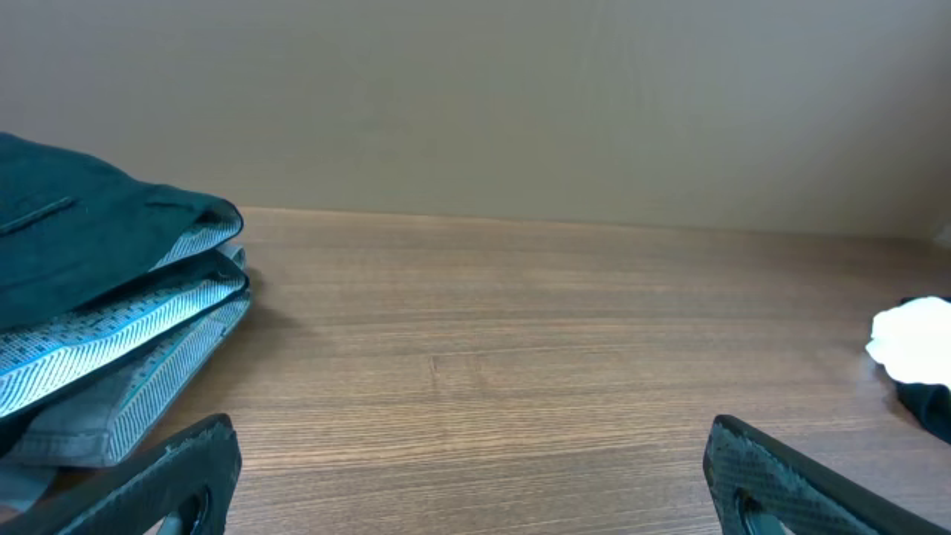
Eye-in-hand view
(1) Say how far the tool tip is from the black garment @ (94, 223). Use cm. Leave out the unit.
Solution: 31.9
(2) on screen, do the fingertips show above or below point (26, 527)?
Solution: above
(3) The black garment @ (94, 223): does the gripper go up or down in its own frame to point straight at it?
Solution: down
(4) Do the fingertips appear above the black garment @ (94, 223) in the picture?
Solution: no
